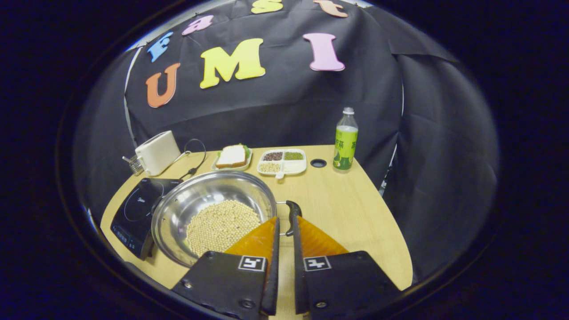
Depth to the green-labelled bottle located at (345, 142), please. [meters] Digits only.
0.356
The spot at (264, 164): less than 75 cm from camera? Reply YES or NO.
YES
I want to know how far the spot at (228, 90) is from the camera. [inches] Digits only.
23.9
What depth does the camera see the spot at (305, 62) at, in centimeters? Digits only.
51.4
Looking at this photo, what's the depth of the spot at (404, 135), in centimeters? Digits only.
54.8
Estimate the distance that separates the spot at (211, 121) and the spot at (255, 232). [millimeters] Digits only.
773
